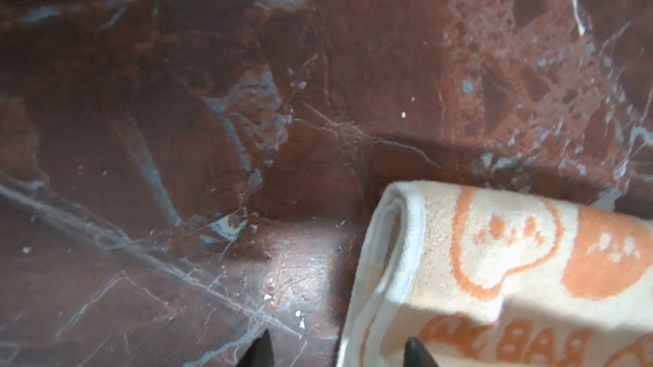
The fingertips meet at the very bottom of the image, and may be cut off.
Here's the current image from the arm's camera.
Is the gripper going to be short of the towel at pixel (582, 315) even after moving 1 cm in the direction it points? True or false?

true

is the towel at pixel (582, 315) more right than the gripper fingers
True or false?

true

